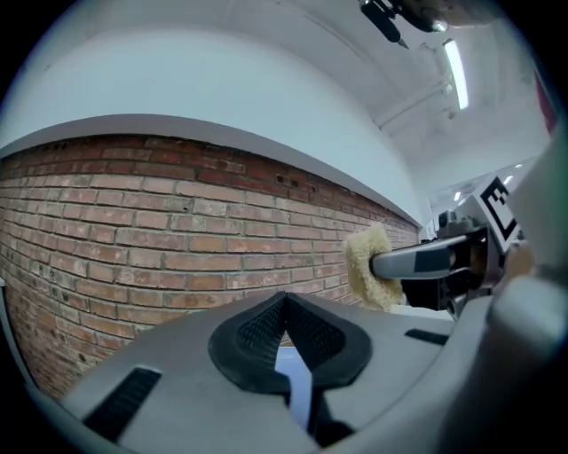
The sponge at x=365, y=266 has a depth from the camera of 12 cm.
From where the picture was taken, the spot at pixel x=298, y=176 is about 63 cm away.
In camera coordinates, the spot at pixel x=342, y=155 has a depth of 64 cm.
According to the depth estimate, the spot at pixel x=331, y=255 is 65 cm from the camera.
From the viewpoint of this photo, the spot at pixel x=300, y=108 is 55 cm away.
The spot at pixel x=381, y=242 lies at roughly 12 cm from the camera.
